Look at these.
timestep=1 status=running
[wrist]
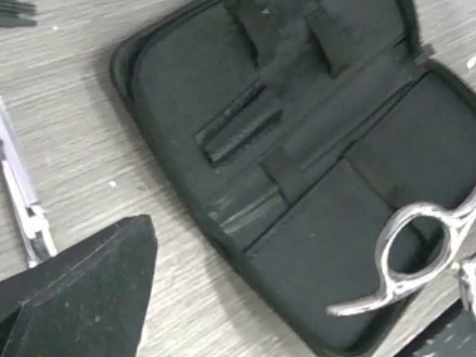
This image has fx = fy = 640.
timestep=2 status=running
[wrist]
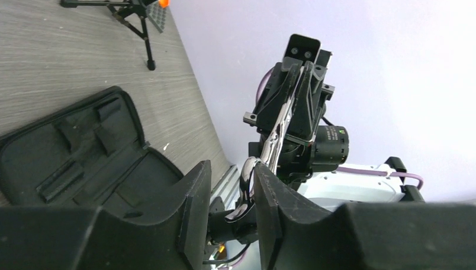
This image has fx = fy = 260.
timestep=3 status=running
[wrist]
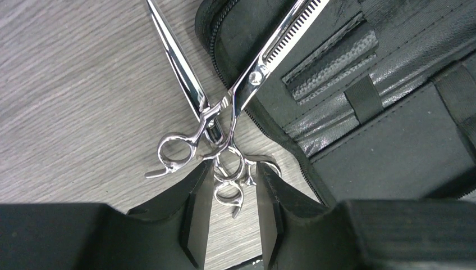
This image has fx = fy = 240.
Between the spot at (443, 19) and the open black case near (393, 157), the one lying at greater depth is the open black case near (393, 157).
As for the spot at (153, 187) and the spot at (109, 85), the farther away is the spot at (153, 187).
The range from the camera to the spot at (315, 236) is 45 millimetres.
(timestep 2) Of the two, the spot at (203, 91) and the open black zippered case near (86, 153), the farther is the spot at (203, 91).
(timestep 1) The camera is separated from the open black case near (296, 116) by 376 millimetres.
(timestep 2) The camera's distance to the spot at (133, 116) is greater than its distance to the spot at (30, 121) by 133 millimetres.
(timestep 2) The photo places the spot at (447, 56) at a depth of 623 millimetres.
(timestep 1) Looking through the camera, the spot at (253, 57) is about 355 millimetres away.
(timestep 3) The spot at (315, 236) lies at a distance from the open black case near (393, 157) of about 163 millimetres.
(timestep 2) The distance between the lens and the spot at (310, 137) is 260 millimetres.
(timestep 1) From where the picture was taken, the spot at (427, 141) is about 417 millimetres away.
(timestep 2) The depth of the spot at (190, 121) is 644 millimetres.
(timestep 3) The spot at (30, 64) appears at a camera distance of 123 millimetres.
